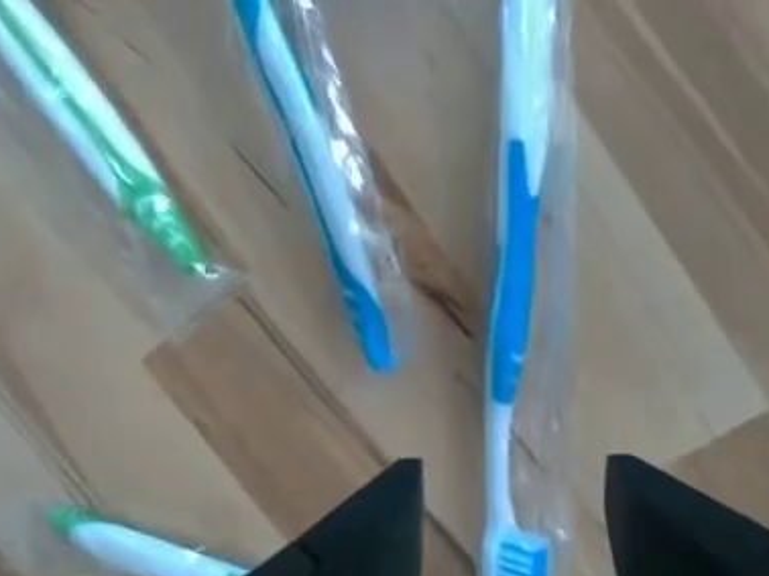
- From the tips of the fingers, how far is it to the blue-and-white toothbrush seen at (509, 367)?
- 5.1 centimetres
